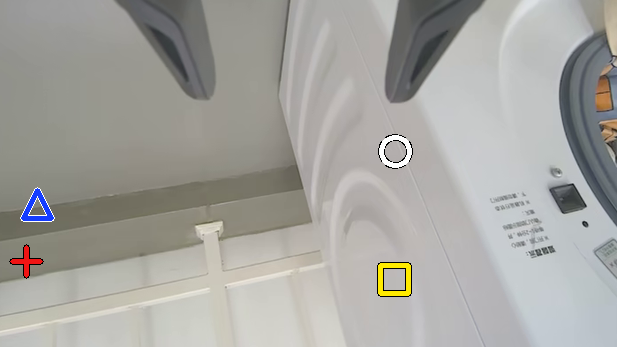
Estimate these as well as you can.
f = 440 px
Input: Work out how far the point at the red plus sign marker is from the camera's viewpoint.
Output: I'd say 106.1 cm.
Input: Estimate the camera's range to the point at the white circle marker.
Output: It's 38.4 cm away.
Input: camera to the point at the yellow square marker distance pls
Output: 42.8 cm from the camera.
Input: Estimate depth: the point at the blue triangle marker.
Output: Depth: 99.2 cm.
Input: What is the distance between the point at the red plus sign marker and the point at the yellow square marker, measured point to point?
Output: It comes to 100.6 cm.
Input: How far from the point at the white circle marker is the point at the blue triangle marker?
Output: About 93.2 cm, straight-line.
